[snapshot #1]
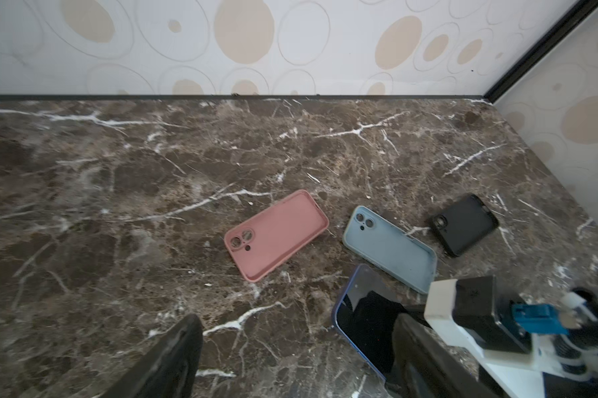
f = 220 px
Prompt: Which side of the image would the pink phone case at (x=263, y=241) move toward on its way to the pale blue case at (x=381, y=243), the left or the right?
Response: right

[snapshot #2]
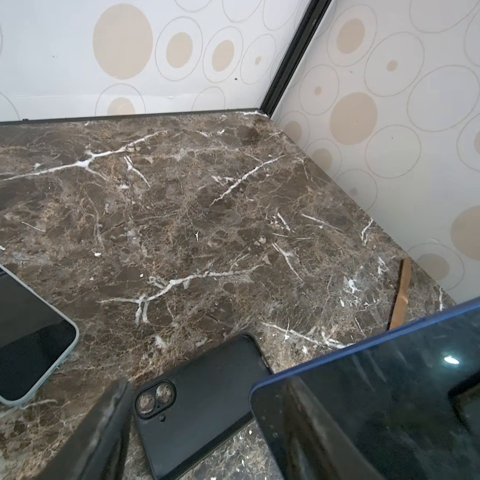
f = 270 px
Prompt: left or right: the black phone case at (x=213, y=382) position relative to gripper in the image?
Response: right

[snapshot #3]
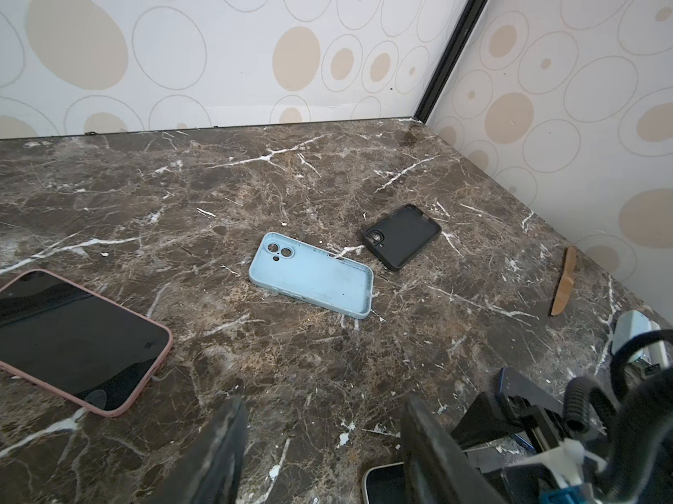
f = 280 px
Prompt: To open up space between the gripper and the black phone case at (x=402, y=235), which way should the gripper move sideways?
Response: left

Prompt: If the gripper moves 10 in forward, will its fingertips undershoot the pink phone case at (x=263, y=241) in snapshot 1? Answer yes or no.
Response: no

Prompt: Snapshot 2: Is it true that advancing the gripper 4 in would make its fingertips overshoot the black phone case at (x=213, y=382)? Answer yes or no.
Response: no

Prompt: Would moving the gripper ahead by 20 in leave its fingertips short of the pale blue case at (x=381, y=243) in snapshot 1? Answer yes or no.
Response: no

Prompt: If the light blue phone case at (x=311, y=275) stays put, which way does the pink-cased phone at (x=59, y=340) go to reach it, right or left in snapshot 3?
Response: right

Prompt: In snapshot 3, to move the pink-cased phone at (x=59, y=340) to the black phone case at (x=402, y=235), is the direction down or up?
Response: up

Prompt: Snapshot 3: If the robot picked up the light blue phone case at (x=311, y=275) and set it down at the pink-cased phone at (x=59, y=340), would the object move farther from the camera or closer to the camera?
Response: closer

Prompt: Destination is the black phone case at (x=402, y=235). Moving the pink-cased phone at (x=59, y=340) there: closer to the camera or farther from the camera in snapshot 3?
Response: farther

